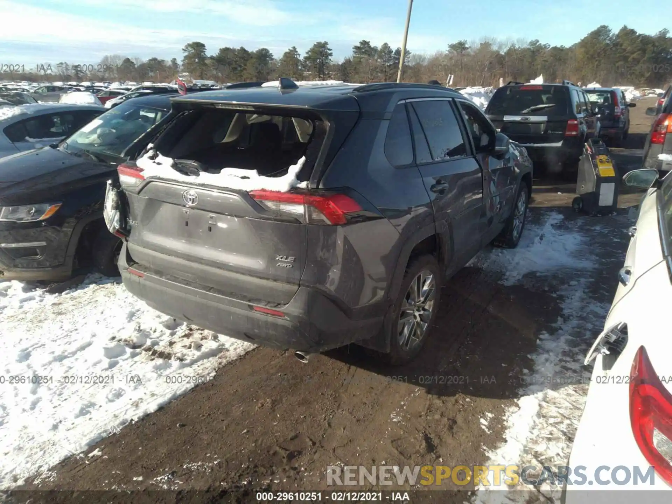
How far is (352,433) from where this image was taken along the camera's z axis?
3014mm

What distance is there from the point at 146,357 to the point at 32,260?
6.04 ft

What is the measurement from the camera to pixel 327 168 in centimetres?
270

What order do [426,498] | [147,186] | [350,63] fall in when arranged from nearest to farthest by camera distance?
[426,498] < [147,186] < [350,63]

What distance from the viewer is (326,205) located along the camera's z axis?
8.54 feet

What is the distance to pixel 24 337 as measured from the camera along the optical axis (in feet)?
13.1

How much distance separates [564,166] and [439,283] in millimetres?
7456

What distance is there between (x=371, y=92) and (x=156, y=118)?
12.2ft

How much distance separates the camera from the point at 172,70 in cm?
6656

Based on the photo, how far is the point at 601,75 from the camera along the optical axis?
2141 inches

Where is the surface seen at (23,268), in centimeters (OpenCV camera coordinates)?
(-298, 16, 466)

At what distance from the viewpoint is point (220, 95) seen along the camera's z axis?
10.8 ft

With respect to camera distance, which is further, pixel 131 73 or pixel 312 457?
pixel 131 73

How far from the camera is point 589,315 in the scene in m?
4.46

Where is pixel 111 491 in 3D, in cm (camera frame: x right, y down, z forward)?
(-118, 127, 257)

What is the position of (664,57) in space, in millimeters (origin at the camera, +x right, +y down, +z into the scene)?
(36778, -21769, 54562)

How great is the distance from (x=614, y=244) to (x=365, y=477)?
517 cm

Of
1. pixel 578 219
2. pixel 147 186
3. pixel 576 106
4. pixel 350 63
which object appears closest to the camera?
pixel 147 186

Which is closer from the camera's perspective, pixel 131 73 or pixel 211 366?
pixel 211 366

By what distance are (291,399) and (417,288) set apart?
3.85 ft

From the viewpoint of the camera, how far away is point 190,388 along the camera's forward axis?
3.43 m

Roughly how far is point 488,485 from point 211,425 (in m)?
1.68

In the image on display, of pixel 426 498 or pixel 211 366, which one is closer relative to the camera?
pixel 426 498
